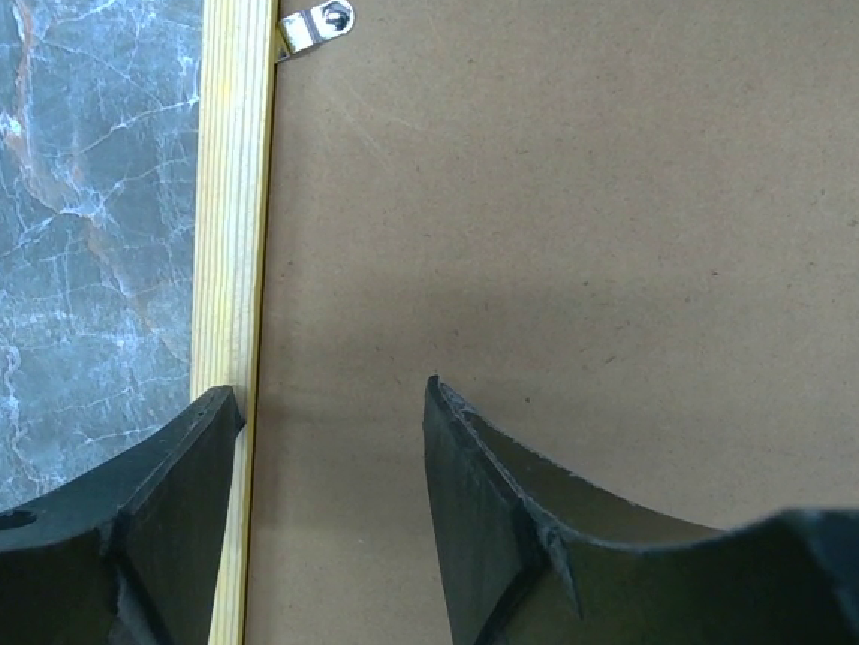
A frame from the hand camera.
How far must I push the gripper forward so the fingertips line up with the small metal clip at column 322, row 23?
6.3 centimeters
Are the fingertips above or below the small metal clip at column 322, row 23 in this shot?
below
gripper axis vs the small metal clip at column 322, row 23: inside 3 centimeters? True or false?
false
